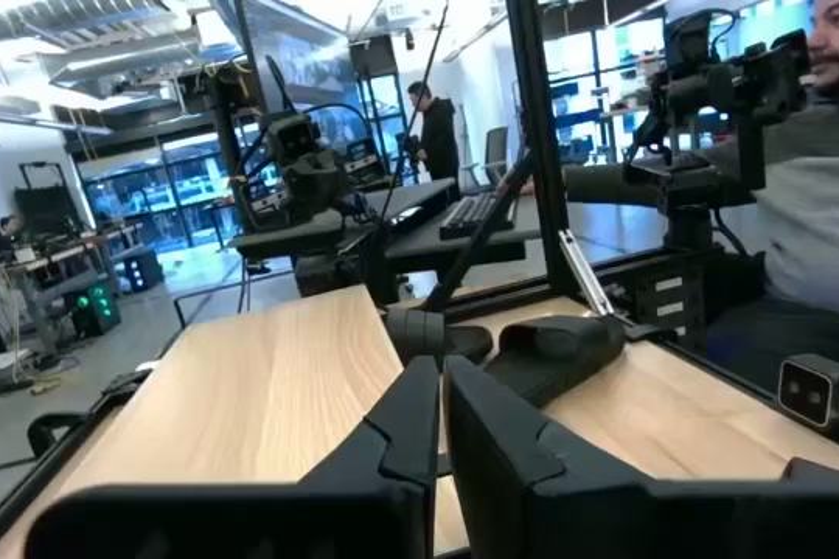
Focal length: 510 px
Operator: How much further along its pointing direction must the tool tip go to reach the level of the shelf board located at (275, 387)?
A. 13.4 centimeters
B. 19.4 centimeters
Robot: B
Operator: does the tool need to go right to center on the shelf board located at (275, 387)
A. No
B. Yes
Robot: A
